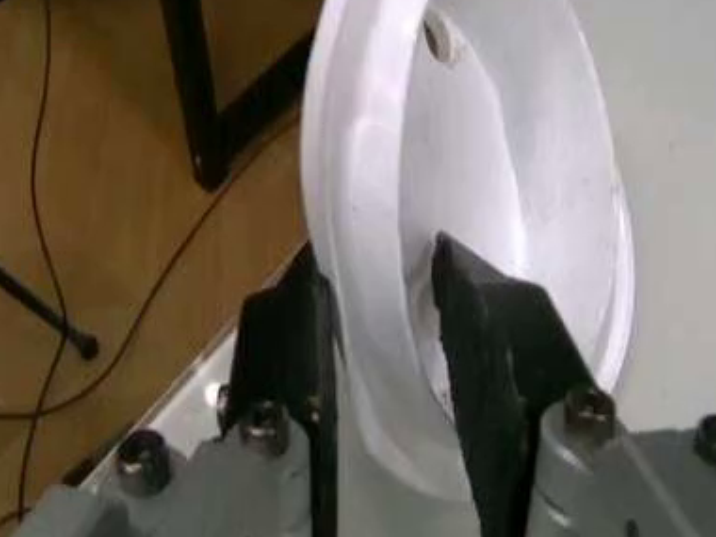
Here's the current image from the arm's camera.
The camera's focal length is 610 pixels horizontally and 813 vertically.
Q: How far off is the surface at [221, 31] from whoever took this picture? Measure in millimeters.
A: Somewhere near 1538 millimeters.
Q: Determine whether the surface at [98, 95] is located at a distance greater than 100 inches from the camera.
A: no
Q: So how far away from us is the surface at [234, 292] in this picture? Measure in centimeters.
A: It's about 111.9 centimeters away.
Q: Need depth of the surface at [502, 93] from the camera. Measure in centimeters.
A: About 17.9 centimeters.
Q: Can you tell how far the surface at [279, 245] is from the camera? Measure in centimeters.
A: Depth: 117.7 centimeters.
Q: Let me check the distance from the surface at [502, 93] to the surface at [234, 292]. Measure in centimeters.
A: Straight line: 98.1 centimeters.
